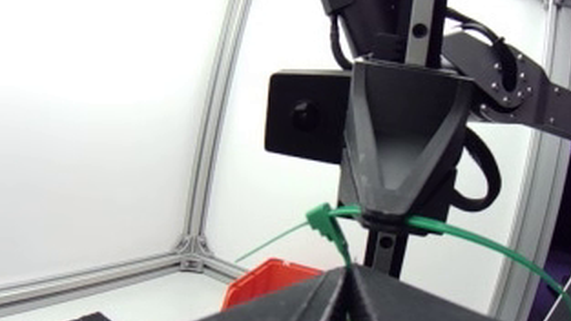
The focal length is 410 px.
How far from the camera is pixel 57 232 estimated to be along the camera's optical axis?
679 mm

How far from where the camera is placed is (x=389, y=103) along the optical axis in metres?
0.156

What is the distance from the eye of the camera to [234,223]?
0.973 m

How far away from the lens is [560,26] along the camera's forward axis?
61.0cm

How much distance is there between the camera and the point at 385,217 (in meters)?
0.101

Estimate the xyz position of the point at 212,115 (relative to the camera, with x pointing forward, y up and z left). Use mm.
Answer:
(971, 105, 175)

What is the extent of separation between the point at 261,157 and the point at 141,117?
0.285m

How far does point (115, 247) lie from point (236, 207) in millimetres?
300

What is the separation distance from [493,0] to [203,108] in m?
0.691

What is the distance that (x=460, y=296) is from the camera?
0.726 metres

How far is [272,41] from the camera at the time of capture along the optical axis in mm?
933

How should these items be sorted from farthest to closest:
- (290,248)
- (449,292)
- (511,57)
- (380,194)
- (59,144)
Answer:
(290,248), (449,292), (59,144), (511,57), (380,194)

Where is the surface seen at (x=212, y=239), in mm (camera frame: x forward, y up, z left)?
(1003, -194, 183)

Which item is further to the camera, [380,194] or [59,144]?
[59,144]

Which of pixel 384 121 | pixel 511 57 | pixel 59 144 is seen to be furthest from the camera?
pixel 59 144

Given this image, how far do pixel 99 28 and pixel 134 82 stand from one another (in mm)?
142

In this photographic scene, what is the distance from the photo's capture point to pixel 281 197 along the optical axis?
914mm

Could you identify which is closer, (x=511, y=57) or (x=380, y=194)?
(x=380, y=194)

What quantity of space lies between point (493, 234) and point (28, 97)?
0.858 metres

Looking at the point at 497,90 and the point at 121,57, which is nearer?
the point at 497,90

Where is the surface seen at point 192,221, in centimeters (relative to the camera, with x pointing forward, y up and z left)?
(99.1, -14.8, 23.0)

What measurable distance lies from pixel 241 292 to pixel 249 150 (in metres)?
0.391

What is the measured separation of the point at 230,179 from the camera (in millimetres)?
979
